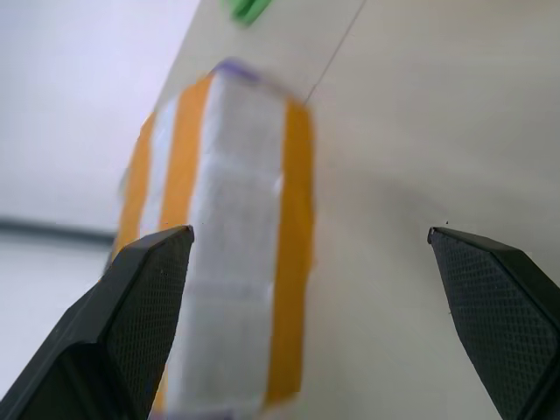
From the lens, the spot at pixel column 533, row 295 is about six centimetres away.
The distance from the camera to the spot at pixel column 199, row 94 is twenty-seven centimetres.
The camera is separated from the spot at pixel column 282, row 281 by twenty-six centimetres.
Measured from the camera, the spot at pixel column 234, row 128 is twenty-six centimetres away.
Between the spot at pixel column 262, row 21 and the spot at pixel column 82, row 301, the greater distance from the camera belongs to the spot at pixel column 262, row 21.
